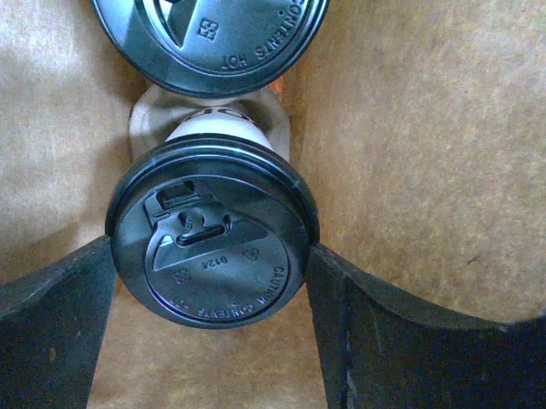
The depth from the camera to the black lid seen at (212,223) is 13.1 centimetres.
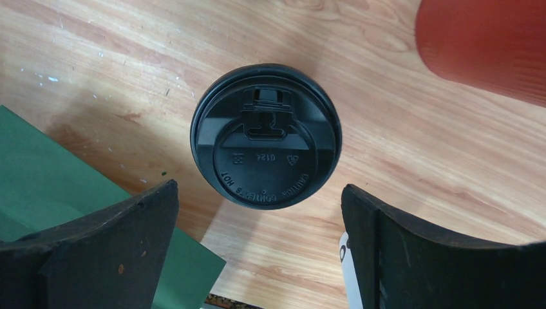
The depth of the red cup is 16.7 centimetres.
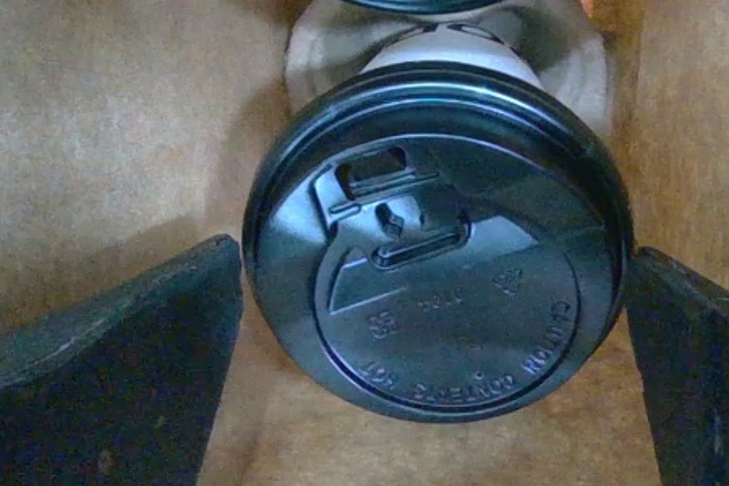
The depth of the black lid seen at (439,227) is 13.9 centimetres.
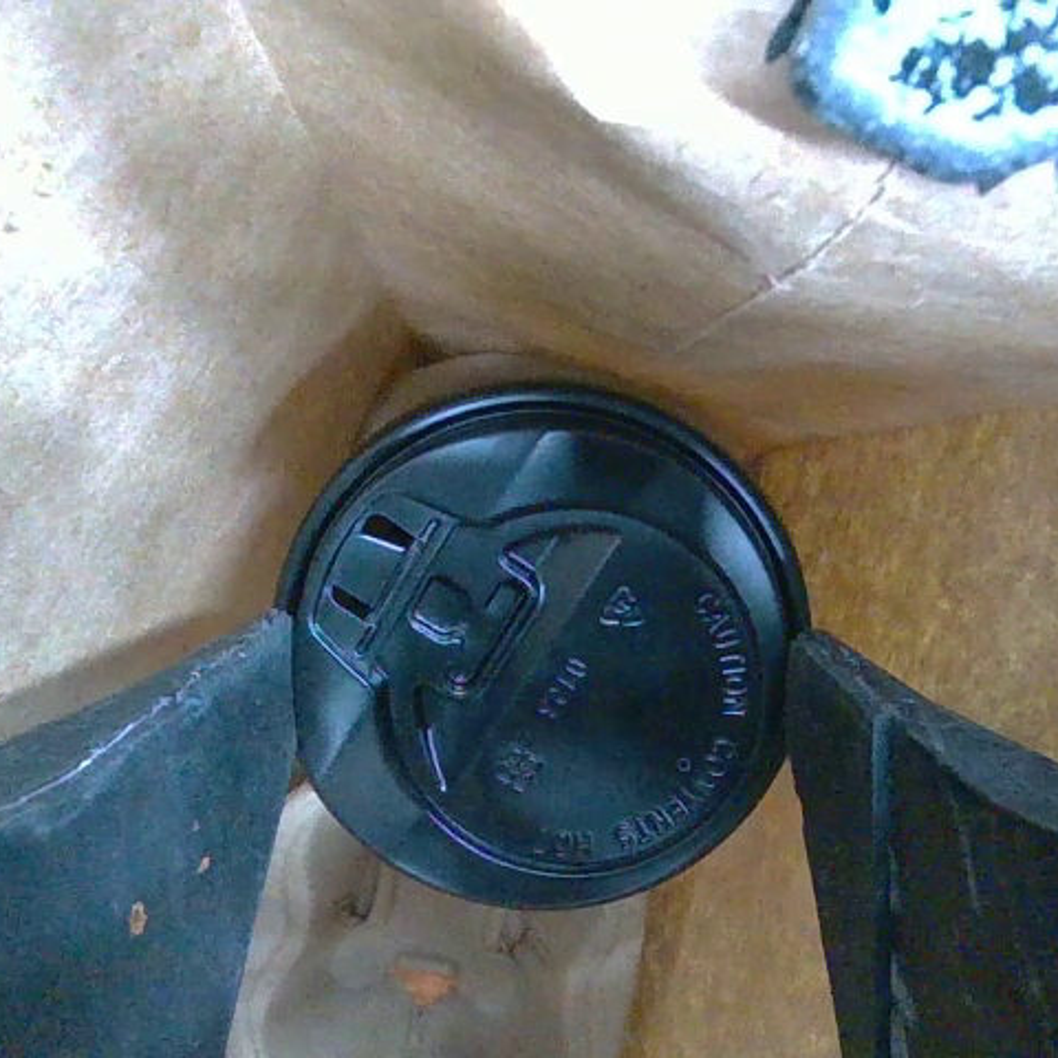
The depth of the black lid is 13.6 centimetres.
